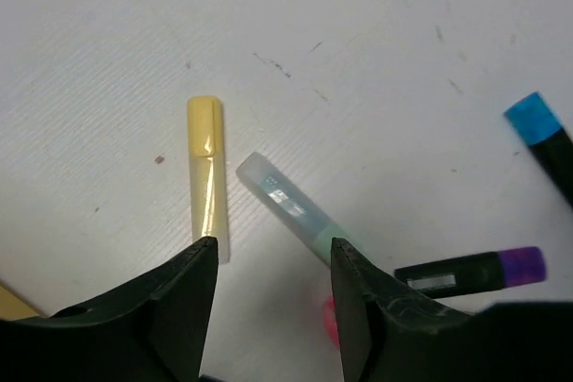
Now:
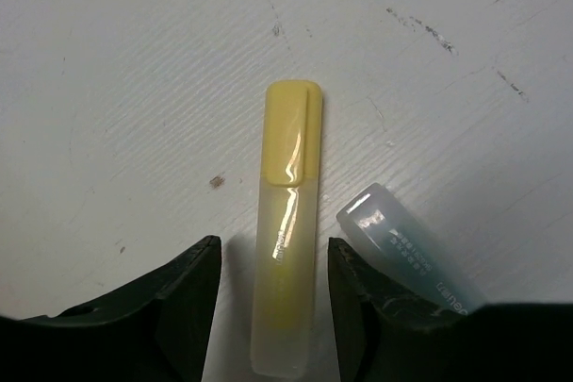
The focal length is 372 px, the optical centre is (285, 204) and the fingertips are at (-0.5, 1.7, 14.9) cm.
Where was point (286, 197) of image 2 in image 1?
[207, 163]
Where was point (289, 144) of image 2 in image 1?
[205, 133]
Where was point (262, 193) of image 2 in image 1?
[191, 163]
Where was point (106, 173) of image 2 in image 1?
[78, 160]
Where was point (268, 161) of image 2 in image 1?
[193, 143]
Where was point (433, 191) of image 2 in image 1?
[287, 154]
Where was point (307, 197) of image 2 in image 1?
[218, 164]
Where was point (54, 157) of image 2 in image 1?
[33, 153]
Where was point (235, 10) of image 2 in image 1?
[159, 51]
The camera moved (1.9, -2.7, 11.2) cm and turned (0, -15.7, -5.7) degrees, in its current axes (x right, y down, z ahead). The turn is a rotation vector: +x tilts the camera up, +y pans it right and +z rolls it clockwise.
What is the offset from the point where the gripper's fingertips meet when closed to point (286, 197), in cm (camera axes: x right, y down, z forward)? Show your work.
Same point in image 1: (207, 163)
Lens distortion: small
Corrected for the turn = (207, 163) rotated by (0, 15.7, 5.7) degrees = (314, 161)
Parallax in y = 161 − 197 = -36 px
Pixels from centre = 161 − 204 = -43 px
Depth = (focal length × move down − pixels from centre × move ahead) ÷ parallax = (372 × (-2.7) − (-43) × 11.2) ÷ (-36) = (-1004.4 − (-481.6)) ÷ (-36) = -522.8 ÷ (-36) = 14.5 cm
Right of the camera = (x − centre x) × depth ÷ focal length = (286 − 285) × 14.5 ÷ 372 = 0.0 cm
Down from the camera = (y − centre y) × depth ÷ focal length = (197 − 204) × 14.5 ÷ 372 = -0.3 cm
From the fingertips = (right, down, depth) − fingertips = (0.0, -0.3, 14.5) − (-0.5, 1.7, 14.9) = (0.5, -2.0, -0.4) cm
If I closed now, would that point be between the fingertips? maybe
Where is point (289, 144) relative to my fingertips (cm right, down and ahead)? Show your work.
Same point in image 1: (205, 133)
Lens distortion: small
Corrected for the turn = (205, 133) rotated by (0, 15.7, 5.7) degrees = (315, 132)
Parallax in x = 315 − 289 = 26 px
Pixels from centre = 315 − 285 = 30 px
Depth = (focal length × move right − pixels from centre × move ahead) ÷ parallax = (372 × 1.9 − 30 × 11.2) ÷ 26 = (706.8 − 336) ÷ 26 = 370.8 ÷ 26 = 14.3 cm
Right of the camera = (x − centre x) × depth ÷ focal length = (289 − 285) × 14.3 ÷ 372 = 0.2 cm
Down from the camera = (y − centre y) × depth ÷ focal length = (144 − 204) × 14.3 ÷ 372 = -2.3 cm
From the fingertips = (right, down, depth) − fingertips = (0.2, -2.3, 14.3) − (-0.5, 1.7, 14.9) = (0.7, -4.0, -0.6) cm
If I closed now, would that point be between the fingertips? no
